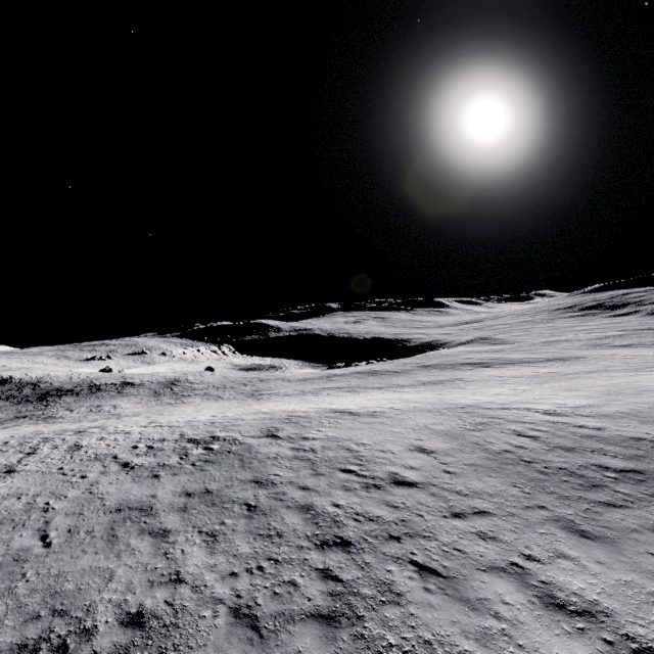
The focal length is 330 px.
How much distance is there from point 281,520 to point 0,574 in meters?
7.26

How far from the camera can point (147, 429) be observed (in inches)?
877

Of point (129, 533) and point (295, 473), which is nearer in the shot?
point (129, 533)

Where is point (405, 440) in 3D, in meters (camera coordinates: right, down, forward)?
(3.68, 5.37, 15.41)

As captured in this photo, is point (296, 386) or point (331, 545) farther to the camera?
point (296, 386)

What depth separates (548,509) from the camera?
30.4 feet

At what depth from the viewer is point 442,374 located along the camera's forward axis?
4734 centimetres

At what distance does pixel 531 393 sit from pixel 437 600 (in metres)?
22.0

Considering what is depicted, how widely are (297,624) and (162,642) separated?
8.53 feet

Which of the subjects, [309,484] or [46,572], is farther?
[309,484]

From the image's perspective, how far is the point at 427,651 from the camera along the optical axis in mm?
5695

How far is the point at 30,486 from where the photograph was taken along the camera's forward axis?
528 inches

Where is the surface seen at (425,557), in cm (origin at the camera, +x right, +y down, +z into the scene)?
(237, 554, 786)

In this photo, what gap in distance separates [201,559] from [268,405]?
80.4ft

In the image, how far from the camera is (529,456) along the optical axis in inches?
496

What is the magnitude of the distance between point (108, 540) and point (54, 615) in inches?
98.6

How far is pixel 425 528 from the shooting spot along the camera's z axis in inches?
350

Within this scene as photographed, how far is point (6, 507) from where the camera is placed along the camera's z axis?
465 inches

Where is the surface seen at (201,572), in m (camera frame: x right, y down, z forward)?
(-3.07, 6.02, 8.01)

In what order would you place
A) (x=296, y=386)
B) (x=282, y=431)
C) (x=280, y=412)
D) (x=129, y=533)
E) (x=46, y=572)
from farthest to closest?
(x=296, y=386) > (x=280, y=412) > (x=282, y=431) > (x=129, y=533) > (x=46, y=572)

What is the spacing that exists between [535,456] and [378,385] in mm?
30501

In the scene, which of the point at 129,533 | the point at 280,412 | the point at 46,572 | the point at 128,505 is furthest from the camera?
the point at 280,412

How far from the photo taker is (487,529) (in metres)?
8.64
